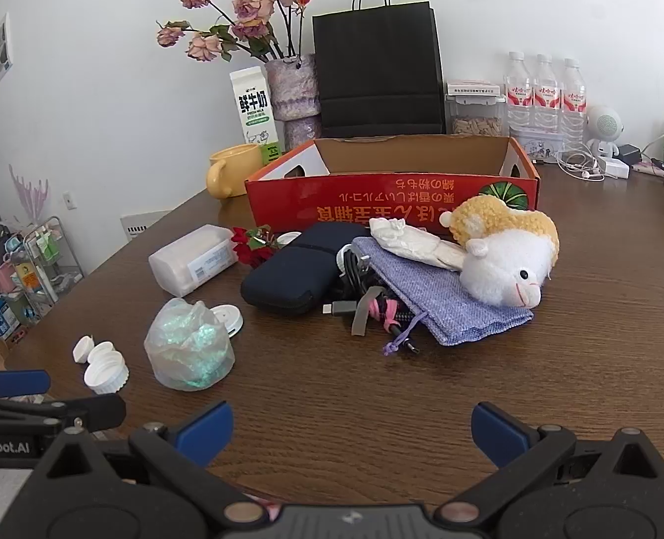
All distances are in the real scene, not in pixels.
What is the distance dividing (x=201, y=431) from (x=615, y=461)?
0.11 meters

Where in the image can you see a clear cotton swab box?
(192, 265)

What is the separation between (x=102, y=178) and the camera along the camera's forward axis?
4.128 feet

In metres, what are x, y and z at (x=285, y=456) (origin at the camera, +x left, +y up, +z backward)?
(0.028, -0.105, -0.189)

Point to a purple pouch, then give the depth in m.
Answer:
(451, 295), 0.257 m

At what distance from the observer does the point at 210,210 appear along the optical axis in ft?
1.97

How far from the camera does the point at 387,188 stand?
37.5 cm

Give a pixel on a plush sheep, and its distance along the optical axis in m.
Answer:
[500, 251], 0.238 m

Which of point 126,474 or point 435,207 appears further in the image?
point 435,207

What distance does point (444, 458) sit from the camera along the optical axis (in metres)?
0.17

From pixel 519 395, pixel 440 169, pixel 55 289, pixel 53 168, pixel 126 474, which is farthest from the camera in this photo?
pixel 55 289

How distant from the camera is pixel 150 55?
0.92 meters

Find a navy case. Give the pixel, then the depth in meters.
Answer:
(293, 270), 0.309 meters

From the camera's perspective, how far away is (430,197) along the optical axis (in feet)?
1.20

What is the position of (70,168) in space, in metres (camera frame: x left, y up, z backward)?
(1.167, 0.493, -1.301)

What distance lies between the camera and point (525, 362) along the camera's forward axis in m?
0.22

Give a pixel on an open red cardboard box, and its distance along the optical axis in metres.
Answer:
[393,198], 0.379 metres

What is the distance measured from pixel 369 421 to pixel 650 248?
393mm

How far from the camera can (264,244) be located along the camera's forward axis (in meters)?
0.35

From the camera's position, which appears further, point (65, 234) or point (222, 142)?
point (65, 234)

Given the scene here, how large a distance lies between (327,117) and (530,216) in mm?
592

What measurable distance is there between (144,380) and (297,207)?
9.87 inches
